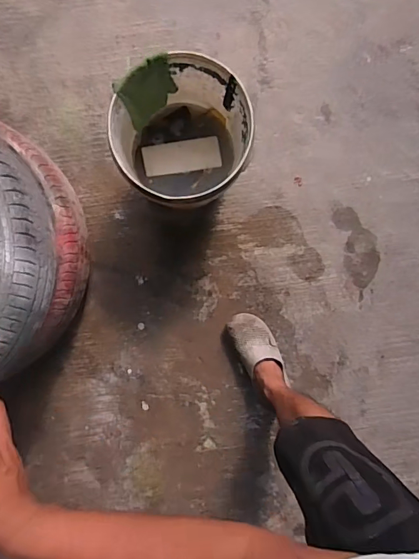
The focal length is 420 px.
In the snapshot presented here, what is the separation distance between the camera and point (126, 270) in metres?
1.163

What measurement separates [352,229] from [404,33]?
567mm

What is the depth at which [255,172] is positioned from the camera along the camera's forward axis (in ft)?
3.785

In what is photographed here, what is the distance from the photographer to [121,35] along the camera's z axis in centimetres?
114.1

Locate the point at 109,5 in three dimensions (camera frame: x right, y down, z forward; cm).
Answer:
(-26.9, -74.0, 113.5)

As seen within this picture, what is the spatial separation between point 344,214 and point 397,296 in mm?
276

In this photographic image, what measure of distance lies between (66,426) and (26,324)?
47.6cm

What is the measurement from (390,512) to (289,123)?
3.135 feet

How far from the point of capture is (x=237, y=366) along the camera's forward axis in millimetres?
1170

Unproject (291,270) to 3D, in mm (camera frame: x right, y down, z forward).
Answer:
(231, -24, 1183)

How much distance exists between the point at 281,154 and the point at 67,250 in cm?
62.8

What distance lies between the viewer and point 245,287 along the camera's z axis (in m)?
1.173

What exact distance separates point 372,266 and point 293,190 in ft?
1.011

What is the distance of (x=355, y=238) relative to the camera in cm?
118.4

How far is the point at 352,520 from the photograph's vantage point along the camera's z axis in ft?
1.781

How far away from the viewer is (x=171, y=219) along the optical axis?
116.1 cm

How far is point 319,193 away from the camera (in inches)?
46.69

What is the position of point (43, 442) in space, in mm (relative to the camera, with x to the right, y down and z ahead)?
(-446, 439, 1132)
